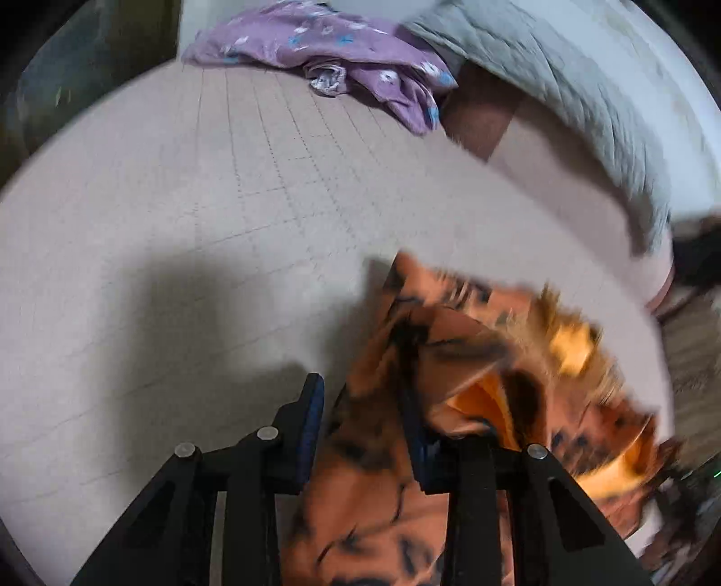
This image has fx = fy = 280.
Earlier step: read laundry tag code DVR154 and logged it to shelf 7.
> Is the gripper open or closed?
The gripper is open.
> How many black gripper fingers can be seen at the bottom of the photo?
Two black gripper fingers can be seen.
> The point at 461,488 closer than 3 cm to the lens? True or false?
False
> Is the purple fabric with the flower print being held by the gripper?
No, it is lying away from the gripper, near the top of the view.
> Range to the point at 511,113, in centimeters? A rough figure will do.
31 cm
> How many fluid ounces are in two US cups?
16 fluid ounces
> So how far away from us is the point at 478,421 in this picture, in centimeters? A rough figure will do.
8 cm
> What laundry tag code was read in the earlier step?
DVR154
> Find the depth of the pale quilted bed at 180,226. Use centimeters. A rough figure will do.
13 cm
